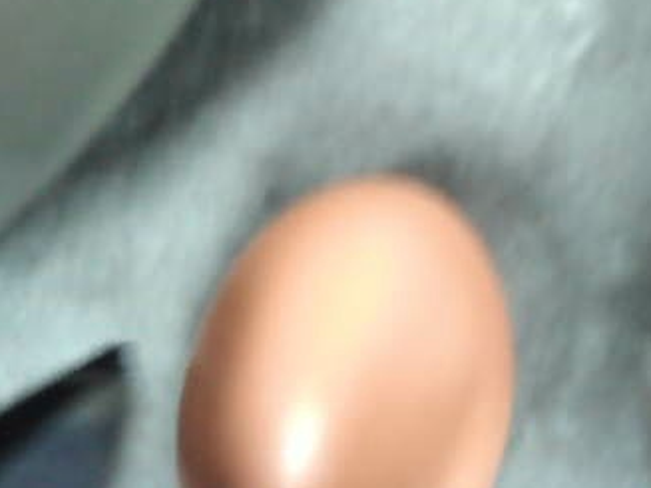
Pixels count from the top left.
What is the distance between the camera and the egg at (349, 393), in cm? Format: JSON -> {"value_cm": 10.4}
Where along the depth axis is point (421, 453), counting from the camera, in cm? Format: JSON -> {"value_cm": 10.5}
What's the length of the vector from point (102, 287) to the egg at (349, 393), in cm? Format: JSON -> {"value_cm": 5.9}
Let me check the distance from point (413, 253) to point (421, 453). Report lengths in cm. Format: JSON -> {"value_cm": 2.3}
